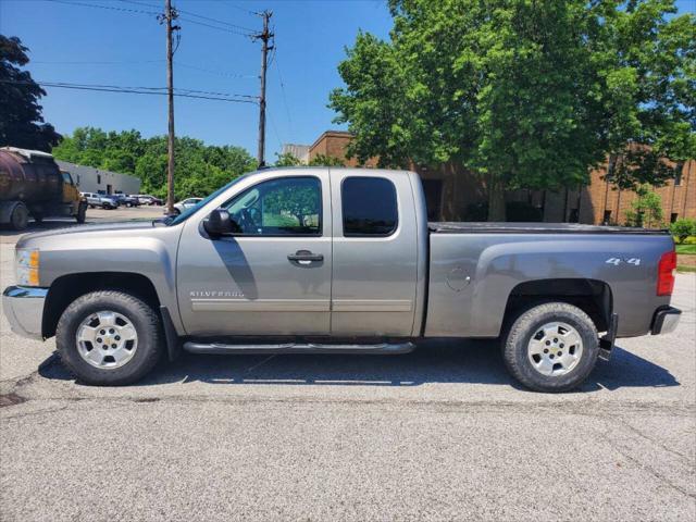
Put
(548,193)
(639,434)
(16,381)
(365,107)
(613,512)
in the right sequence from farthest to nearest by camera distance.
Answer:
(548,193), (365,107), (16,381), (639,434), (613,512)

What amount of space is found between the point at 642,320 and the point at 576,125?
14.9 meters

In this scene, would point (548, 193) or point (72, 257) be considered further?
point (548, 193)

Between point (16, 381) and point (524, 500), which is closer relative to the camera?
point (524, 500)

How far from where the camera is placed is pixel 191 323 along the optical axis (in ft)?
13.5

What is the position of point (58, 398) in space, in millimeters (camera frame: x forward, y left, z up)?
(3865, 2425, -1151)

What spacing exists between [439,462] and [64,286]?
3.57 metres

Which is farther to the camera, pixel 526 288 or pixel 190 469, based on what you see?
pixel 526 288

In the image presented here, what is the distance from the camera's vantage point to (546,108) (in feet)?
53.4

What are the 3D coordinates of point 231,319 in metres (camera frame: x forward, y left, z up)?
(4.11, 1.04, -0.52)

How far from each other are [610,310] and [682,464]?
57.9 inches

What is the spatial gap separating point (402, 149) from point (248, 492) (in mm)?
19293

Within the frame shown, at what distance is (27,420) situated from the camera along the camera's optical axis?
347 cm

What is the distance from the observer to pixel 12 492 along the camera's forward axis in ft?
8.58

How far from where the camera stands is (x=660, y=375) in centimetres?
484

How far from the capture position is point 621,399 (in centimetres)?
415

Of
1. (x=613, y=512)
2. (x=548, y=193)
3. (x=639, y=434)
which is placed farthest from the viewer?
(x=548, y=193)

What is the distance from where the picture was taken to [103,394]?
13.0 feet

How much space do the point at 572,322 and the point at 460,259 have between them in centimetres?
117

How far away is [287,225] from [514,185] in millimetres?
18480

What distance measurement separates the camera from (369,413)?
146 inches

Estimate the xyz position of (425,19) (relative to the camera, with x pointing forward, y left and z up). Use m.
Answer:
(19.33, -3.25, 10.12)

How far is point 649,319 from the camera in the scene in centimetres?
423
